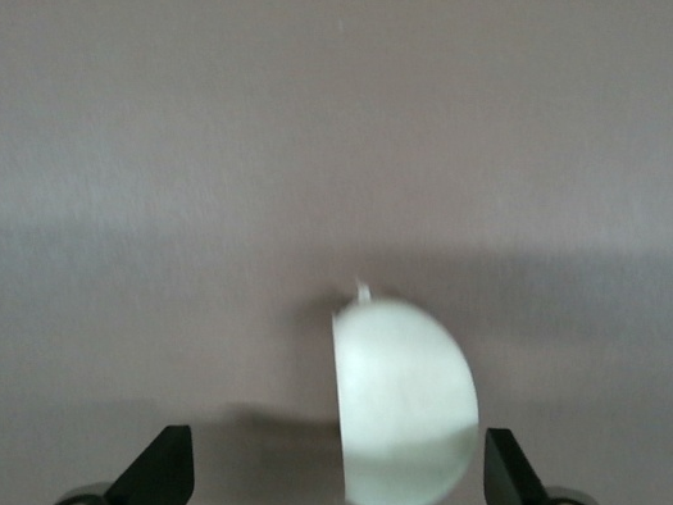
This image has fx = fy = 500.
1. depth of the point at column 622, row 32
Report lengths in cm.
approximately 17.3 cm
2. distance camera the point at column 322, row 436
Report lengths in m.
approximately 0.174 m
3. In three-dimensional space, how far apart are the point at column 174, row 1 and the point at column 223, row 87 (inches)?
approximately 1.3 in
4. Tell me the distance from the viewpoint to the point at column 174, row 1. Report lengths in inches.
approximately 6.8 in
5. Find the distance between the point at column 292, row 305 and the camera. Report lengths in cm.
approximately 17.4 cm
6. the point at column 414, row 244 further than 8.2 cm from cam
yes
